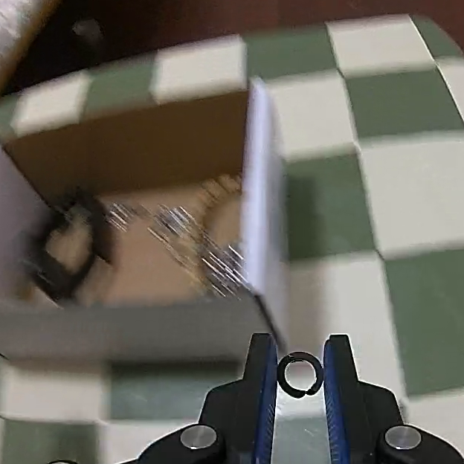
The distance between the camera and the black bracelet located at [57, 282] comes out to 23.7 centimetres.
